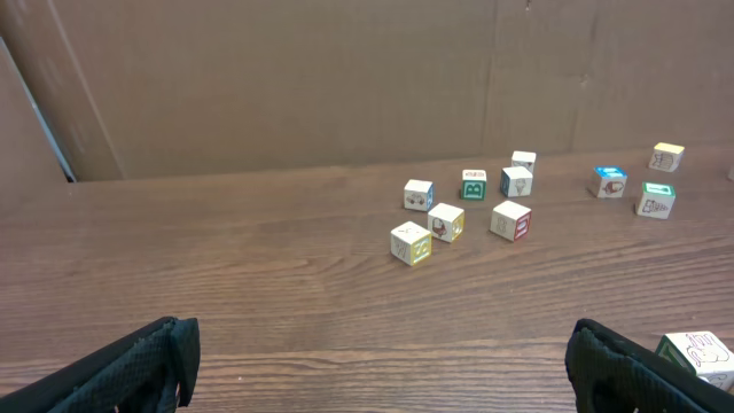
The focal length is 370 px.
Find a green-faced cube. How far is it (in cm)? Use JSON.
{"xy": [475, 176], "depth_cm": 49.1}
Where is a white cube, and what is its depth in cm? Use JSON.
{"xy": [444, 216], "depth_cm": 41.0}
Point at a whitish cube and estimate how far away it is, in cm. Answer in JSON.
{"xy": [408, 235], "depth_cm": 38.2}
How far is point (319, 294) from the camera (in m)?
0.359
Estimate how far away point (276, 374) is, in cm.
28.2
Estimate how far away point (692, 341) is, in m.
0.248
